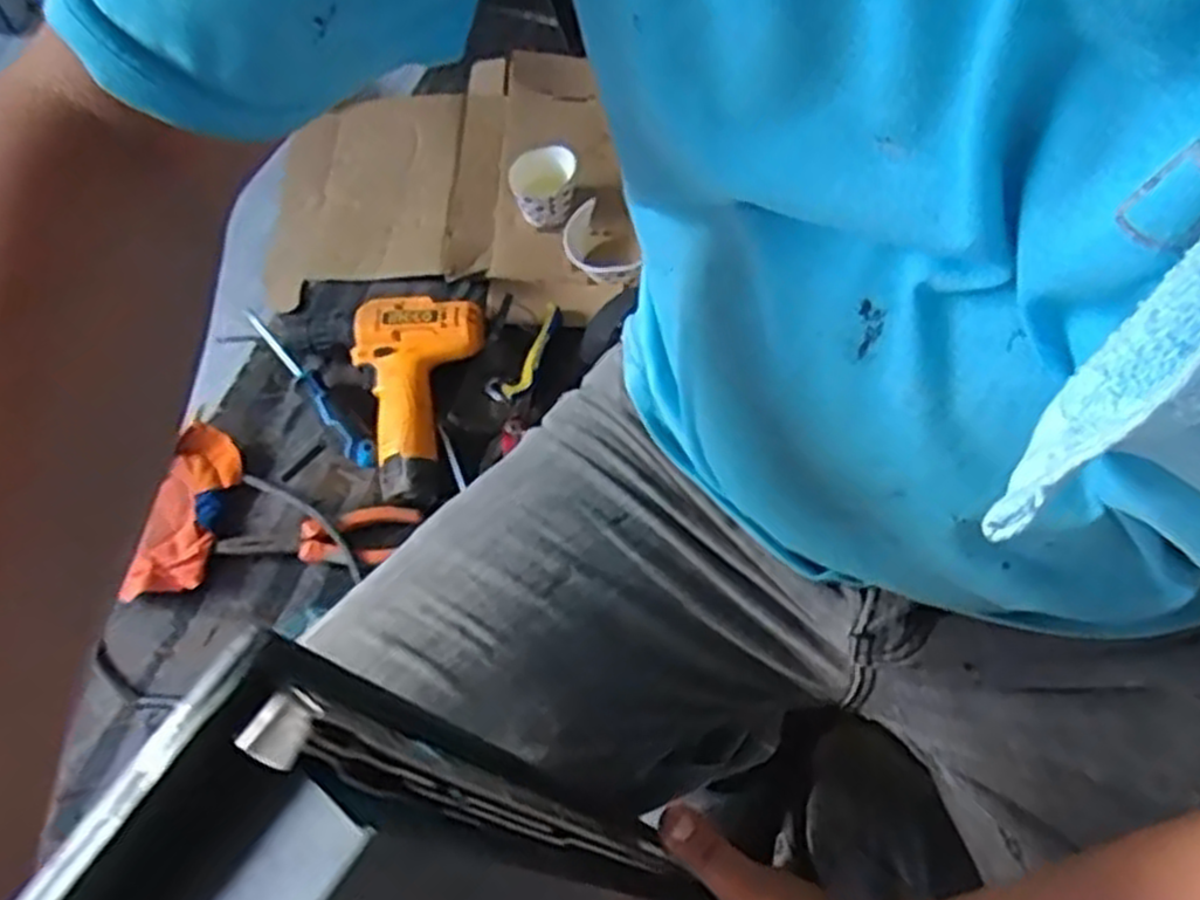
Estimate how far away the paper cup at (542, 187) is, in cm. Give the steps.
Edge pixels: (543, 146), (543, 230)
Real size across the view ≈ 8.6 cm
Size in the image = 230 - 146 = 84 px
Focal length ≈ 890 px
Distance = focal length × real size / size in the image = 890 × 8.6 / 84 = 91.1 cm
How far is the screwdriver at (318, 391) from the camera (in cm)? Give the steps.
Edge pixels: (256, 314), (369, 467)
Real size across the view ≈ 17.9 cm
Size in the image = √((369 - 256)² + (467 - 314)²) = 190 px
Distance = focal length × real size / size in the image = 890 × 17.9 / 190 = 83.8 cm
